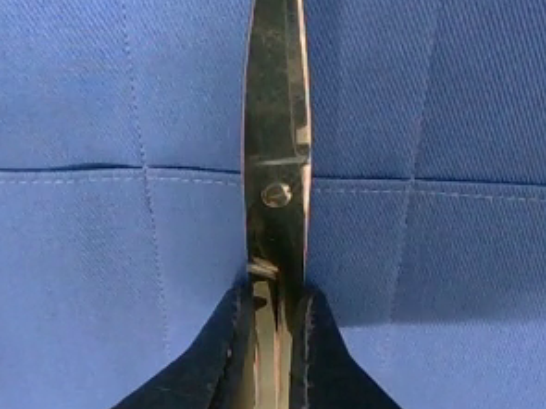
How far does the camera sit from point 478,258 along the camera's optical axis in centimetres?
13.5

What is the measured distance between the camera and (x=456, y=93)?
0.116 meters

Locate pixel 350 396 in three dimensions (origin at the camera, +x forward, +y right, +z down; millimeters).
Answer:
(88, 10, 24)

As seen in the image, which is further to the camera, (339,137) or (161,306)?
(161,306)

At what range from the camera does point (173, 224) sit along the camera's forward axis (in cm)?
13.7

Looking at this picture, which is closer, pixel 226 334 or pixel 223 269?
pixel 226 334

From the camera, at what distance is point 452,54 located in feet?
0.366

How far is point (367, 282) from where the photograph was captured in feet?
0.464

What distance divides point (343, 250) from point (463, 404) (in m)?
0.053

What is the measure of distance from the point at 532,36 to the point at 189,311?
8.5 centimetres

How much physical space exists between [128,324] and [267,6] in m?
0.079

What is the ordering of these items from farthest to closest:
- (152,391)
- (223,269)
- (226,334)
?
1. (223,269)
2. (226,334)
3. (152,391)

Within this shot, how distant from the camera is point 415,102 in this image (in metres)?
0.117

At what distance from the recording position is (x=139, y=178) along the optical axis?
131 mm

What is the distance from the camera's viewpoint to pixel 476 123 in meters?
0.119

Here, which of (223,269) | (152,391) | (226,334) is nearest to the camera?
(152,391)

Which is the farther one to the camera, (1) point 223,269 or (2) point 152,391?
(1) point 223,269

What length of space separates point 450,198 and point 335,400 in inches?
2.10

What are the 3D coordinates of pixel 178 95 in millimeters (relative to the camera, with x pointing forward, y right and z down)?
(120, -15, -18)

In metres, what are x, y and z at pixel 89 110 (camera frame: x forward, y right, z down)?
(0.123, -0.031, -0.016)

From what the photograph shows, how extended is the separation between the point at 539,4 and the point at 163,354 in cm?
10.3

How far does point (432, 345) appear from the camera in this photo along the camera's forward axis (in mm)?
151

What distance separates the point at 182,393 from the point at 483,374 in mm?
87
